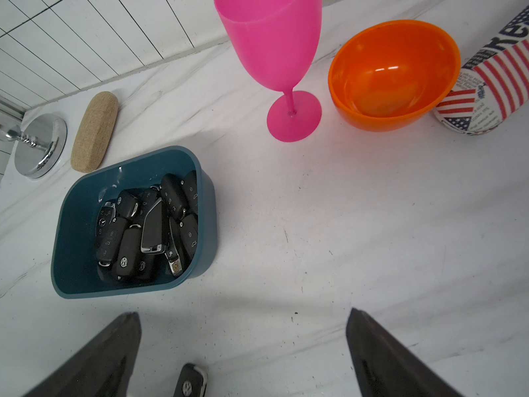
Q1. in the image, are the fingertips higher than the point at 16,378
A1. Yes

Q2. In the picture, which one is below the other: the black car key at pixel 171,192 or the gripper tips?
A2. The gripper tips

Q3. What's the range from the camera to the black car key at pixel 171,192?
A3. Approximately 12.5 inches

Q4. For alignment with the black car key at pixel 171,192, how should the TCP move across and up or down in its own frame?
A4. 4.2 inches left and 1.9 inches down

